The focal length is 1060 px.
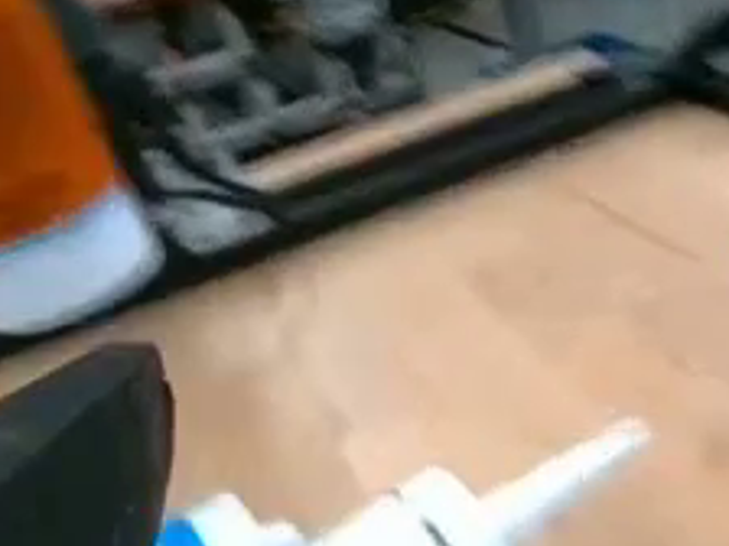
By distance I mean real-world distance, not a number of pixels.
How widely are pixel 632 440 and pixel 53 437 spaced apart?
300 mm

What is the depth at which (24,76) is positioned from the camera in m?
0.267

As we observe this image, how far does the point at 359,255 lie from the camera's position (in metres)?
0.602

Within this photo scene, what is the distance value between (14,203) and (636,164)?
1.372 ft

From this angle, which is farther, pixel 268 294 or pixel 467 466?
pixel 268 294

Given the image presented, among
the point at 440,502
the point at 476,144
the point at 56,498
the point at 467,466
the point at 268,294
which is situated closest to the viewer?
the point at 56,498

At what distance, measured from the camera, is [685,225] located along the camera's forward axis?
0.521 metres

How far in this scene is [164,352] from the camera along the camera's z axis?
0.561 m

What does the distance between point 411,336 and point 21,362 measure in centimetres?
23.1

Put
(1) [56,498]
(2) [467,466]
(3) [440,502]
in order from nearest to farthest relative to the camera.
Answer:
(1) [56,498] < (3) [440,502] < (2) [467,466]

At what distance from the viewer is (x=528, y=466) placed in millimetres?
388

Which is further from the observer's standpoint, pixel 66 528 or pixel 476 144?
pixel 476 144

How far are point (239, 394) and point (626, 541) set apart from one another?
21.5cm

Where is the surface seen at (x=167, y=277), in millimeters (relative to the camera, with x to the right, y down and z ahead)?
(-112, 2, 621)

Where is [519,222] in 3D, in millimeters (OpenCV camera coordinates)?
(86, -28, 582)

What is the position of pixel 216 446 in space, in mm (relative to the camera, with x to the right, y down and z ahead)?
(-62, 73, 464)

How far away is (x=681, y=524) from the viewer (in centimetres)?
33.7

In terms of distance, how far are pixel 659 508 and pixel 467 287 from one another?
0.200 metres

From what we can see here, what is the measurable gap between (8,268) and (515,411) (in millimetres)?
215

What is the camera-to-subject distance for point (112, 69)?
22.30 inches

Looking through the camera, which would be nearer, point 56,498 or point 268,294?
point 56,498

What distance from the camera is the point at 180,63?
224.6 centimetres

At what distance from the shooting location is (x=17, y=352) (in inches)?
23.88
